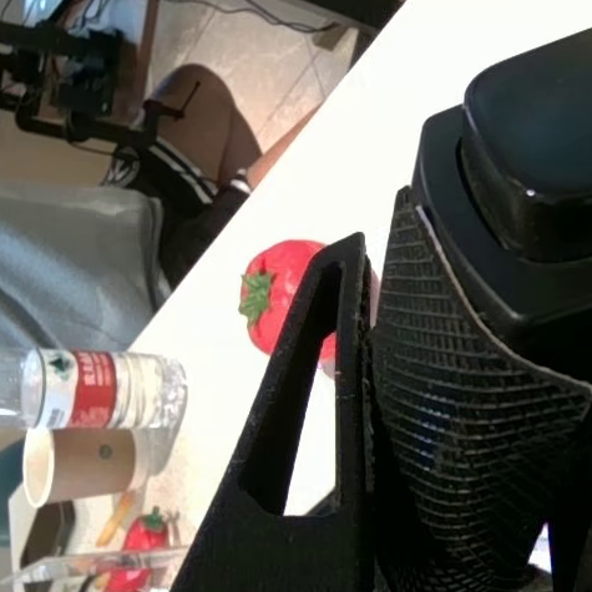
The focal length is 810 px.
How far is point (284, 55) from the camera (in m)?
2.080
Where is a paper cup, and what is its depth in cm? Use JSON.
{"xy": [79, 463], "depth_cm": 69.3}
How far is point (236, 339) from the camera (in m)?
0.630
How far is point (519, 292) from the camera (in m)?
0.079
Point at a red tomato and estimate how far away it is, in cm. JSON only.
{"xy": [272, 276], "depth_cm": 47.6}
